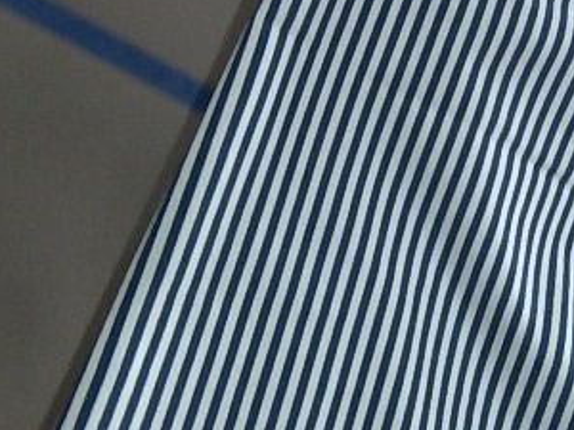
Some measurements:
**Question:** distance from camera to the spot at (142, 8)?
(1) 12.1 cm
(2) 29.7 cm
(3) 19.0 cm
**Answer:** 2

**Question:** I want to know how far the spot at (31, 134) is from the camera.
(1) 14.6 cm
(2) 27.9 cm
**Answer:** 2

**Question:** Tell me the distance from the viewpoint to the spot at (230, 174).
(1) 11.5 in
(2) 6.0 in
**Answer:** 1

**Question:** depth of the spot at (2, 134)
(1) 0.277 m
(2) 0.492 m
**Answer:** 1

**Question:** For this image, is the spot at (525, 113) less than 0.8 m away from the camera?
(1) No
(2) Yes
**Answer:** 2

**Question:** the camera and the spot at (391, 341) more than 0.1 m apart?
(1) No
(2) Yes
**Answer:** 2

